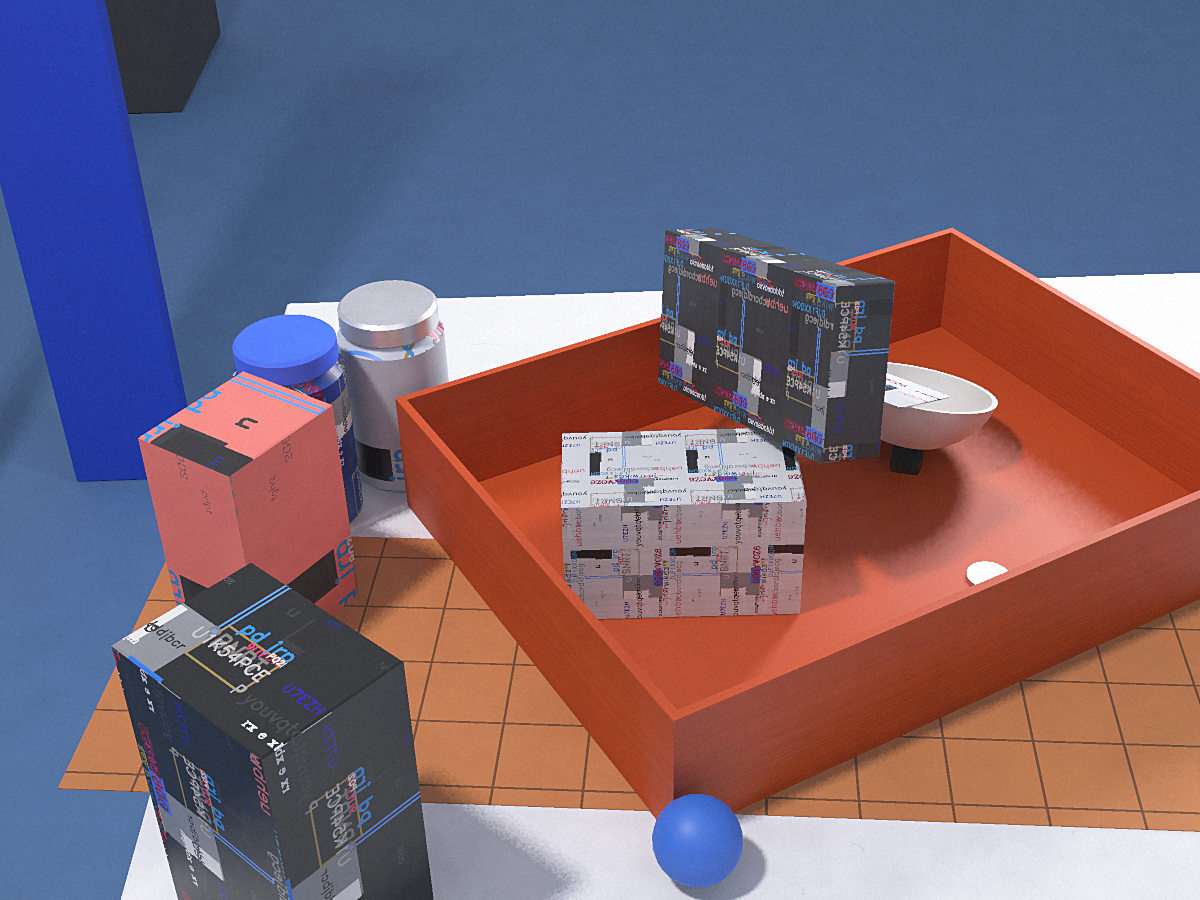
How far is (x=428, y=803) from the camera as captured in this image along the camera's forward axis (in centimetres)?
74.7

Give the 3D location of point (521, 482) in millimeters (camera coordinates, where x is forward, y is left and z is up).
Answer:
(953, 47, -19)

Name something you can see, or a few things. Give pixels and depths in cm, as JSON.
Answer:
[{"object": "jar", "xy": [388, 367], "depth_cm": 89.5}]

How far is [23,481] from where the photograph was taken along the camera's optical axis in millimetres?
2274

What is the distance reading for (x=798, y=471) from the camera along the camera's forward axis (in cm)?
82.5

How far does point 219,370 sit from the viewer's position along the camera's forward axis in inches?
98.90

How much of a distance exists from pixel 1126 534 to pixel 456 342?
0.488 m

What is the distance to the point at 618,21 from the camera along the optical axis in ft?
12.406

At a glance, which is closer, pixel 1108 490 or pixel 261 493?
pixel 261 493

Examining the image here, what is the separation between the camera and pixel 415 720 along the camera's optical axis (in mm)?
791

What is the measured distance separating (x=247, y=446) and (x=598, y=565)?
18.9 centimetres

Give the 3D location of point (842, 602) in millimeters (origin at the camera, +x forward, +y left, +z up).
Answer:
(854, -130, -82)

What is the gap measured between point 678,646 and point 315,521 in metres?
0.198

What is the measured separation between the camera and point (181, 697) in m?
0.591

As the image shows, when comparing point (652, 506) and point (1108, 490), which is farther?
point (1108, 490)

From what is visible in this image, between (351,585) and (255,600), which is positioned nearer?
(255,600)

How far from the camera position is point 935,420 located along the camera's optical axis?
90.7cm

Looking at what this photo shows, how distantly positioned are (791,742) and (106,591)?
1519 mm
